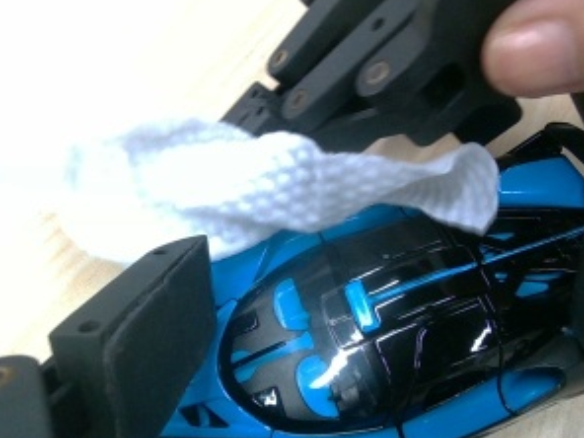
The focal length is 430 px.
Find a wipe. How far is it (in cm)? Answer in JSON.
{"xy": [180, 178], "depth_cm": 9.5}
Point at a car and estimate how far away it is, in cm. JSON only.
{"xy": [395, 344], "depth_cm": 8.9}
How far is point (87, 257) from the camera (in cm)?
13.0
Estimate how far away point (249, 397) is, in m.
0.091
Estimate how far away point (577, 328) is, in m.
0.096
